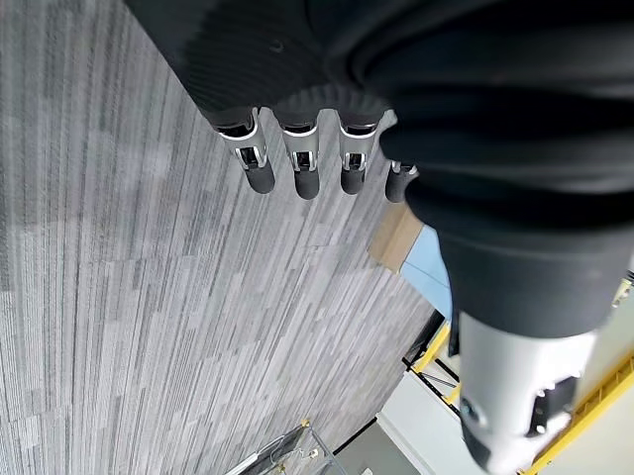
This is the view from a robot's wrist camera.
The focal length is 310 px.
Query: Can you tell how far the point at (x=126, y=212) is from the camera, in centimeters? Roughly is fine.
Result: 58 cm
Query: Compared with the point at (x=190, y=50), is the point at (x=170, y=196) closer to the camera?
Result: No
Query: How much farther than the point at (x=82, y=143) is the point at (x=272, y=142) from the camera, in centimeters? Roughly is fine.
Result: 19 cm
